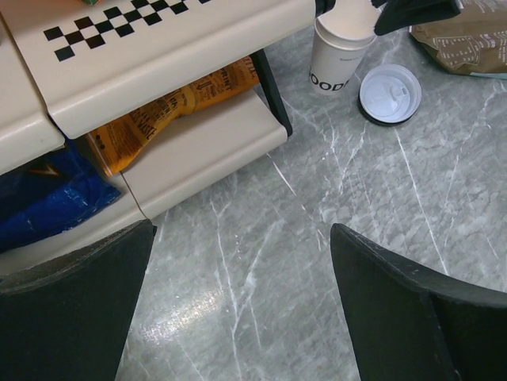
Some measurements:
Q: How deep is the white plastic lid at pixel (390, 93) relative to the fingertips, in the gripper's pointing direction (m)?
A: 0.350 meters
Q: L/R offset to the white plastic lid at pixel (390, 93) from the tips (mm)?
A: Right: 218 millimeters
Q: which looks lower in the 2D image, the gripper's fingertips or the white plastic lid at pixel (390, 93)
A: The gripper's fingertips
